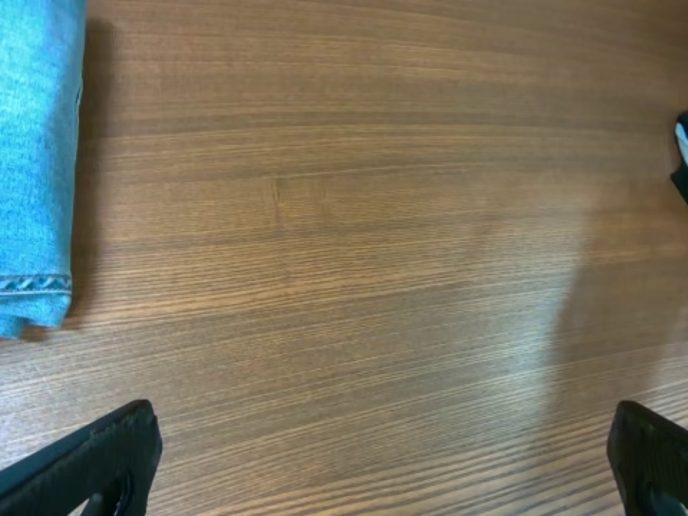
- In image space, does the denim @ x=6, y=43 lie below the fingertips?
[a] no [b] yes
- a
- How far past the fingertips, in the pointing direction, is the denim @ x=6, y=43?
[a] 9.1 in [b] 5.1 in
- a
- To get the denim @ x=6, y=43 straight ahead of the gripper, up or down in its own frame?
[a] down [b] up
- b
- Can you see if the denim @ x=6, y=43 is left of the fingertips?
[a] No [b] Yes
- b
